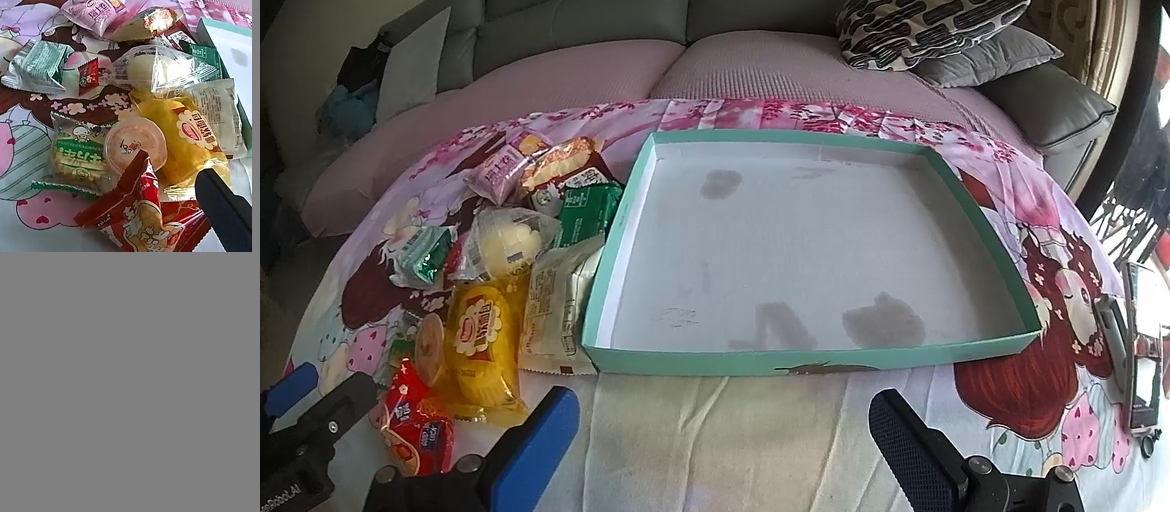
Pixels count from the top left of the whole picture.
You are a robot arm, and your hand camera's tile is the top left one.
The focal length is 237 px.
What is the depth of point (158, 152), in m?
0.170
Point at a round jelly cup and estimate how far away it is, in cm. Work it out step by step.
Location: (132, 146)
Edge pixels: (103, 148), (164, 138)
Size in the image = sqrt((164 - 103)^2 + (148 - 138)^2) = 62 px
Physical size: about 4.7 cm
Distance from the camera = focal length * physical size / size in the image = 237 * 4.7 / 62 = 18.0 cm
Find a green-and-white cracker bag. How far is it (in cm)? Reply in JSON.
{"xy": [77, 157], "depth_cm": 17.7}
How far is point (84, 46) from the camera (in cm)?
29.6
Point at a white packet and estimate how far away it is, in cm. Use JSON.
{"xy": [219, 111], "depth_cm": 20.8}
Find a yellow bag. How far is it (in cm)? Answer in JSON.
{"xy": [187, 142], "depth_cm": 16.7}
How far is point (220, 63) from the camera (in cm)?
25.4
